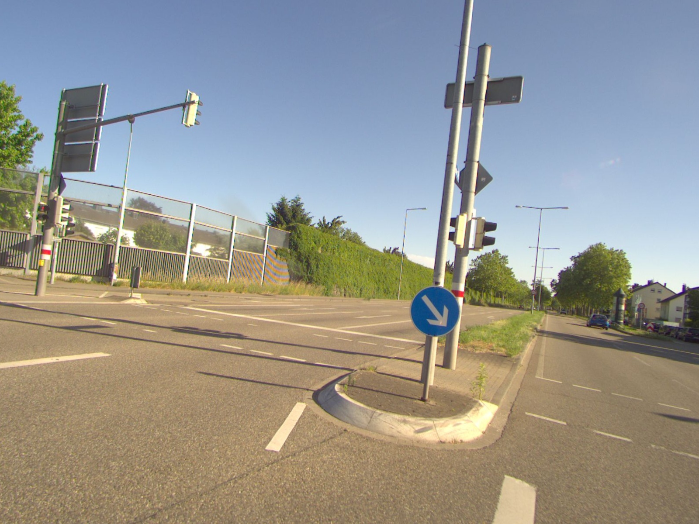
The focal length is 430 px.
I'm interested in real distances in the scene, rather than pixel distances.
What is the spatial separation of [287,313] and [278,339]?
8439 millimetres

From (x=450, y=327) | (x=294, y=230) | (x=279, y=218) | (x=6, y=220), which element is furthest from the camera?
(x=279, y=218)

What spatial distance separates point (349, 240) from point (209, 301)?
2803cm

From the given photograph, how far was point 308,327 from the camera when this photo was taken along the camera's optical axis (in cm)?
1333

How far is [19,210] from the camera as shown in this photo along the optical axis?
25.2 meters

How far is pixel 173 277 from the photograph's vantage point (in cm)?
2587

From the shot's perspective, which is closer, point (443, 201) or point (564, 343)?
point (443, 201)

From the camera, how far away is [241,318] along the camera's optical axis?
1401 cm

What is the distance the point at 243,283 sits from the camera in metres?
28.3

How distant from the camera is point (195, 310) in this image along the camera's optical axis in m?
15.3

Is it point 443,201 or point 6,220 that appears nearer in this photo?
point 443,201

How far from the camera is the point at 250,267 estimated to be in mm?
32215

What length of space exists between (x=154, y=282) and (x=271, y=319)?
509 inches

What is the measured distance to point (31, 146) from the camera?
26.3 meters

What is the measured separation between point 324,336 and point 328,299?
24.5 m

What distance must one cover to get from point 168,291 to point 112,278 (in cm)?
294

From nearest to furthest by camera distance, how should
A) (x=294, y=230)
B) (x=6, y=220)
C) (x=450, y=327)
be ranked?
(x=450, y=327) → (x=6, y=220) → (x=294, y=230)

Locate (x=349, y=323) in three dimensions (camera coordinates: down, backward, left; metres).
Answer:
(2.25, -16.29, -0.01)

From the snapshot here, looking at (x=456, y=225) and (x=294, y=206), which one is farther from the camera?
(x=294, y=206)

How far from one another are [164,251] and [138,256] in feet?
5.19

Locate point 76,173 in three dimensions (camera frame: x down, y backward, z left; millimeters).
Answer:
(-2821, -14107, 9003)

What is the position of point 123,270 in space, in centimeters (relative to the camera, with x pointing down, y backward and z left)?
(47, -2387, 1265)

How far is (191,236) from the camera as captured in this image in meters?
26.7
